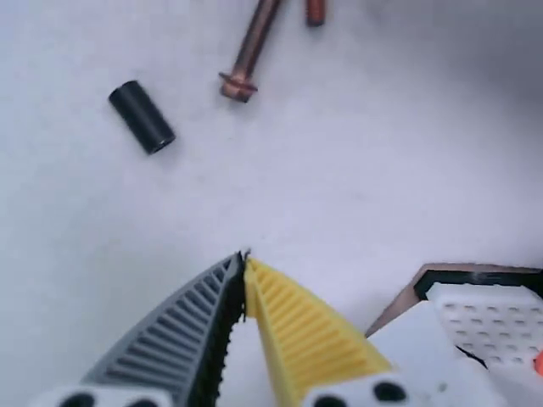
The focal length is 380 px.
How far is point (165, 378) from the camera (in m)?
0.08
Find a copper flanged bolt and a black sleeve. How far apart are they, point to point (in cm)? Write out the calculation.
Copper flanged bolt: at (250, 52), depth ~ 18.2 cm
Black sleeve: at (142, 116), depth ~ 19.4 cm
Offset across the image ~ 6.2 cm
Depth offset = 19.4 - 18.2 = 1.2 cm
Straight-line distance = sqrt(offset across the image**2 + depth offset**2) = sqrt(6.2**2 + 1.2**2) = 6.3 cm
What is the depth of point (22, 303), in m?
0.25
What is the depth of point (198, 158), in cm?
21.0
